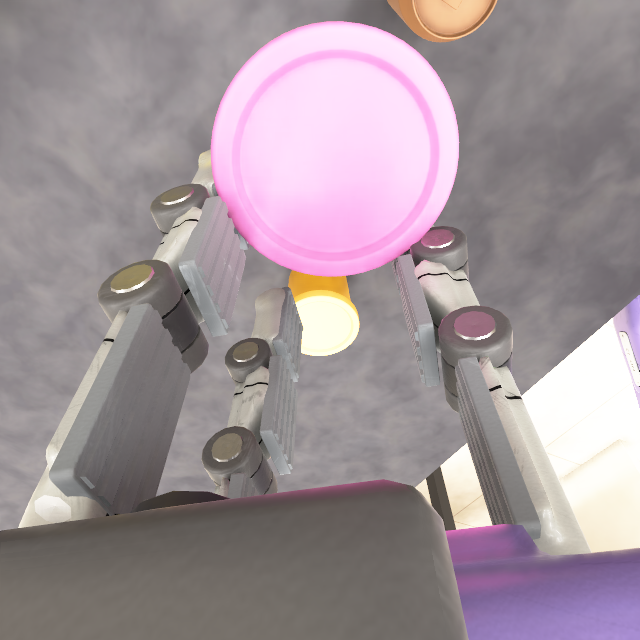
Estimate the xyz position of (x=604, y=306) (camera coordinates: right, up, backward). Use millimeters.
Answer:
(286, 14, -503)

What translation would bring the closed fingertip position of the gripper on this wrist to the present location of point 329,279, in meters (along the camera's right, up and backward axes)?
(0.005, 0.019, -0.273)

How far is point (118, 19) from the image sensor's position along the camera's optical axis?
1.087 ft

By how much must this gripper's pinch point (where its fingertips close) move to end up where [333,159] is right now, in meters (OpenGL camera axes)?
(0.000, 0.023, 0.031)

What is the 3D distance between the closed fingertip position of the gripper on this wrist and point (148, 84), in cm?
28.4

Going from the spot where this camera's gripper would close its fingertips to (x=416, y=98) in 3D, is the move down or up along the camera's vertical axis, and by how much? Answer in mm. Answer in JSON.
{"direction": "up", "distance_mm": 35}

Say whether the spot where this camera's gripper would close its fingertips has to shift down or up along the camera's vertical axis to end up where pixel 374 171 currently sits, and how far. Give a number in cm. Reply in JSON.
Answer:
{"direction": "up", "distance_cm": 2.1}

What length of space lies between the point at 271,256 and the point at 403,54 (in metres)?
0.057

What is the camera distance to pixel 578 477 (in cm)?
208.7

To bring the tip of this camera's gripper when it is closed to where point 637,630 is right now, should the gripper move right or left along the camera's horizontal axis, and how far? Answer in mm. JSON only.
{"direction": "right", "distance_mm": 19}

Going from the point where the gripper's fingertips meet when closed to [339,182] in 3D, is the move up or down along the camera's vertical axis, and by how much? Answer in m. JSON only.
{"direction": "up", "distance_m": 0.019}

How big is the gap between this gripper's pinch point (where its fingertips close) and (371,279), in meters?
0.323

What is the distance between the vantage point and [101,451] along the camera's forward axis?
2.70 inches

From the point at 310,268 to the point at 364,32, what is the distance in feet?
0.186

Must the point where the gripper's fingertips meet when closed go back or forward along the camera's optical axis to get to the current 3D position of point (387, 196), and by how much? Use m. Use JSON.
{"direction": "back", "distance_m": 0.026}

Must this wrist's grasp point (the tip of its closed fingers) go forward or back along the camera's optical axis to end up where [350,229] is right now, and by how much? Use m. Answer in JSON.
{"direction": "back", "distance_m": 0.021}

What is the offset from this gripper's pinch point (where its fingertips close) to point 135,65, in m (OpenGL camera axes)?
(-0.132, 0.161, -0.196)

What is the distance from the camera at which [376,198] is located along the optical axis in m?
0.128

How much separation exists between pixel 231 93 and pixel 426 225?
5.7 cm

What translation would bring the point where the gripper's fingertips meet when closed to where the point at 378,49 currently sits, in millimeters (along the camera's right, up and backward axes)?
(9, 43, 45)
